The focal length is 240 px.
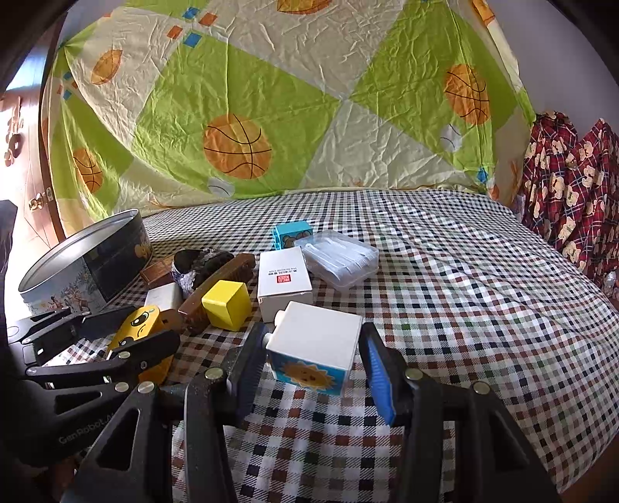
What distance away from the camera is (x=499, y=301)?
0.165 m

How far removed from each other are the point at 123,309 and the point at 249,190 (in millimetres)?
436

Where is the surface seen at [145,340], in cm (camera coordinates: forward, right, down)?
(10.9, -9.8, 4.3)

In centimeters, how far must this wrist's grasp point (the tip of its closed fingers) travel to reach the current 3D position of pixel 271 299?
5.1

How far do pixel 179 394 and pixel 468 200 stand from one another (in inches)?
20.76

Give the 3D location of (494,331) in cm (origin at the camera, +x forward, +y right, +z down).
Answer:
(14.1, 14.3, 5.1)

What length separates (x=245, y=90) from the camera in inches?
15.04

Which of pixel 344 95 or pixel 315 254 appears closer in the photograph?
pixel 315 254

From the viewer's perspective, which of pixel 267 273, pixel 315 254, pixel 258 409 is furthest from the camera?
pixel 315 254

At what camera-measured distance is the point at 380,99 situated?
392 millimetres

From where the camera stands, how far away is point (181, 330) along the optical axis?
0.165m

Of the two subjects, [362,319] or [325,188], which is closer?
[362,319]

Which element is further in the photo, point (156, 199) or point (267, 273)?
point (156, 199)

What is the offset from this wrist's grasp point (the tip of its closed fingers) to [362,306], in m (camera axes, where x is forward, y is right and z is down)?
(0.059, 0.040, -0.004)

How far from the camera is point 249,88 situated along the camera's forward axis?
1.244 feet

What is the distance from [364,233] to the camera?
304 mm

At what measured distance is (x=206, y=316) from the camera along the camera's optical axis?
0.173m

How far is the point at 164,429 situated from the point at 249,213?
0.423 metres

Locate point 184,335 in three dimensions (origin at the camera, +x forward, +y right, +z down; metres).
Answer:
(0.166, -0.103, 0.055)

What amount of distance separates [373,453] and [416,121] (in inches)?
21.80

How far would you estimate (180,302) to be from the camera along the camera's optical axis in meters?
0.187

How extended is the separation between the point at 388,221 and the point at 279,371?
30.3cm

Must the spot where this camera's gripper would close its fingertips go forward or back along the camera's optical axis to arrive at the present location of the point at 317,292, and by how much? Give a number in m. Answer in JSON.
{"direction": "forward", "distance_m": 0.080}

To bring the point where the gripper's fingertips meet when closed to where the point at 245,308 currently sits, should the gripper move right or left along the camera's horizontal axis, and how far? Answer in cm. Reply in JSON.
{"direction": "left", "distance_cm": 5.4}

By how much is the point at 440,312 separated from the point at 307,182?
418 millimetres

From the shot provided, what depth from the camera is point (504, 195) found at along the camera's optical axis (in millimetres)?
458

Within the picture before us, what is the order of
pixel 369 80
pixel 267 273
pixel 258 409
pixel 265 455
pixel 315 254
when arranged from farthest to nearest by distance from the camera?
1. pixel 369 80
2. pixel 315 254
3. pixel 267 273
4. pixel 258 409
5. pixel 265 455
